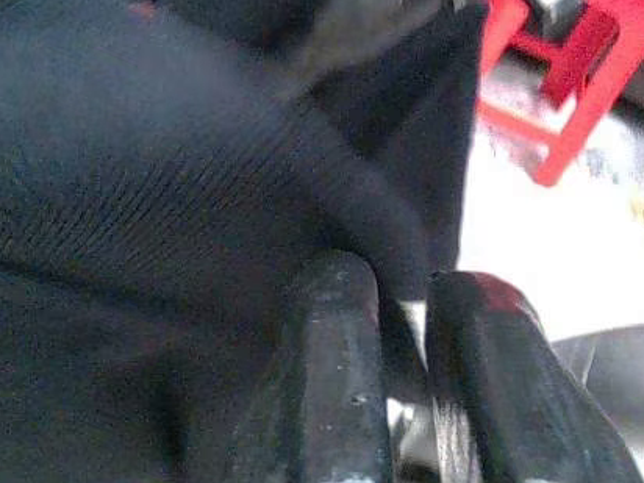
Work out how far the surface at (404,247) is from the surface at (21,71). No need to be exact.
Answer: Roughly 6 centimeters.
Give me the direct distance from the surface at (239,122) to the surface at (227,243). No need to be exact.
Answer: Roughly 2 centimeters.
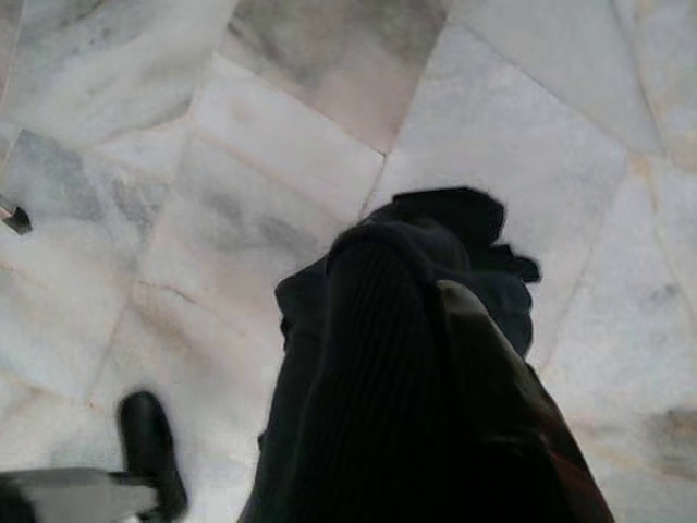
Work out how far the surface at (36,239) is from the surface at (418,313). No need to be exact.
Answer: Roughly 79 centimeters.
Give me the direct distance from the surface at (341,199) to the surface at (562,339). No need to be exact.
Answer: Roughly 39 centimeters.
